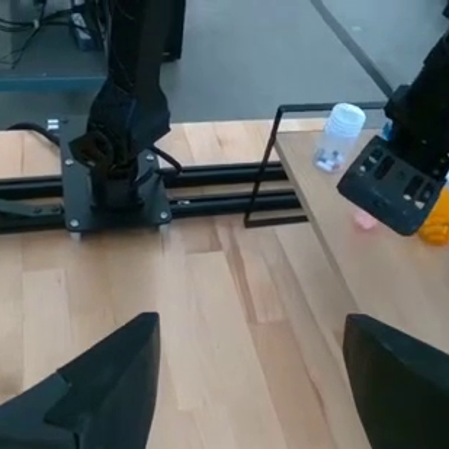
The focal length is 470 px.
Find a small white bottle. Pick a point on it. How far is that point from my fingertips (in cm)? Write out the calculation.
Where the fingertips would meet: pixel (251, 337), depth ≈ 10.9 cm
Small white bottle: pixel (343, 128), depth ≈ 44.5 cm
Ahead = object depth − fingertip depth = 44.5 − 10.9 = 33.6 cm
Right of the fingertips ≈ 12.0 cm
Down from the fingertips ≈ -14.2 cm
Total distance = √(ahead² + right² + down²) = √(33.6² + 12.0² + (-14.2)²) = 38.4 cm
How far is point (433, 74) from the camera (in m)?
0.275
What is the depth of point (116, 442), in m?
0.076
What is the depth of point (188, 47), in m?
2.358
